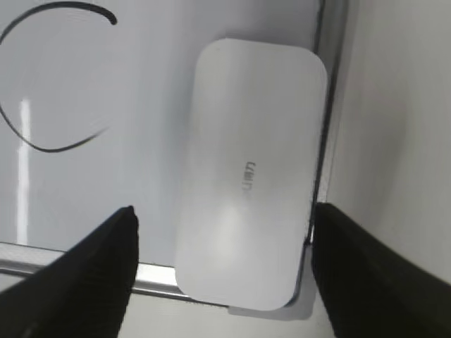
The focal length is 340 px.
Depth reading at the eraser at (246, 170), in metres?
about 0.158 m
Q: lateral offset of the eraser at (246, 170) from the end effector's fingertips. Give it in metres.
0.011 m right
